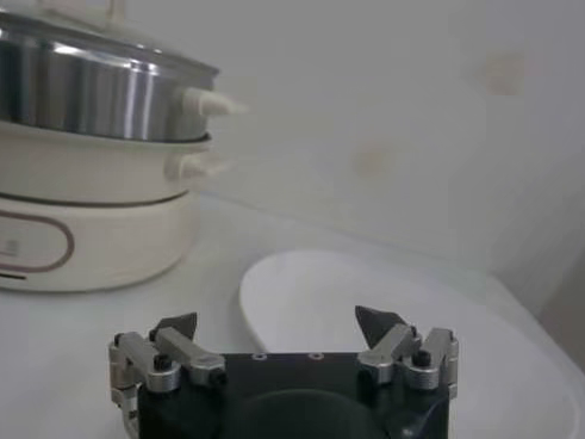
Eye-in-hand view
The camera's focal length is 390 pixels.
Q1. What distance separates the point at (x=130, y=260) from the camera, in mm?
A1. Approx. 361mm

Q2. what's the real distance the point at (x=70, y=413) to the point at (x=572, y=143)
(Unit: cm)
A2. Approx. 77.0cm

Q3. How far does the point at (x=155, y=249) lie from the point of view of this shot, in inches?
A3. Approx. 15.1in

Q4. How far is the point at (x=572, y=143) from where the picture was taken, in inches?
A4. Approx. 26.3in

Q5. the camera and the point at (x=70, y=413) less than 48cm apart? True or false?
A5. True

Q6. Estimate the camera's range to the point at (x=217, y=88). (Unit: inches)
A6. Approx. 28.3in

